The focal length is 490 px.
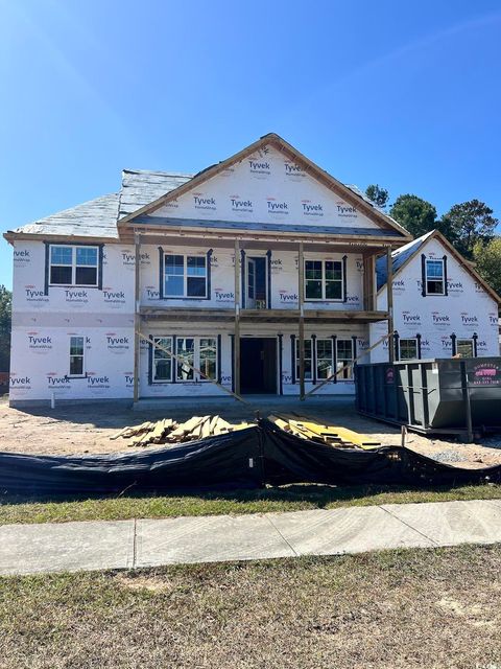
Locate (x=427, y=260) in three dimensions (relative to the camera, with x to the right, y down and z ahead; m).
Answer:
(7.91, -3.29, 22.00)

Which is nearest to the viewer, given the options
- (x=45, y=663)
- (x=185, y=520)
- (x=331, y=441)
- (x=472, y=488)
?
(x=45, y=663)

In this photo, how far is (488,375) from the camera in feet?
34.6

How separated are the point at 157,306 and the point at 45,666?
15.3m

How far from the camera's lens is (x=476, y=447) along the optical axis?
10.1m

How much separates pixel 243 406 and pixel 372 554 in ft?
41.9

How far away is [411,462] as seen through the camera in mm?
7027

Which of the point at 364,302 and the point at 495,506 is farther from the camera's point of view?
the point at 364,302

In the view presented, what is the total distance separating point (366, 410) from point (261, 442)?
8979mm

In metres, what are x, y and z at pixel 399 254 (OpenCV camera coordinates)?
(7.14, -3.83, 23.64)

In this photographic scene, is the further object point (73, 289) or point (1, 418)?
point (73, 289)

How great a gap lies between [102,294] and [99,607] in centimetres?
1637

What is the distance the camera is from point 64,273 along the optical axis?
18.7 m

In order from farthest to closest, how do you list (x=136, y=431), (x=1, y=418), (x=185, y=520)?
(x=1, y=418) → (x=136, y=431) → (x=185, y=520)

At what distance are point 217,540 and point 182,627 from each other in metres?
1.59

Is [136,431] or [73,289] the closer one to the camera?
[136,431]

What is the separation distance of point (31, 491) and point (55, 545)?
185 centimetres

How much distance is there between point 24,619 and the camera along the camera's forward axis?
11.3ft

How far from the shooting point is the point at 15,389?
18.1 m

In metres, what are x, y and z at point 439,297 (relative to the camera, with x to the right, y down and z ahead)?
(8.46, -1.65, 21.98)

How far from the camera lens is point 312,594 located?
3852 mm

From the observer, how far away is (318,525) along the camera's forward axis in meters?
5.39

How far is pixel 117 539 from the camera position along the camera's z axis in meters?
4.96
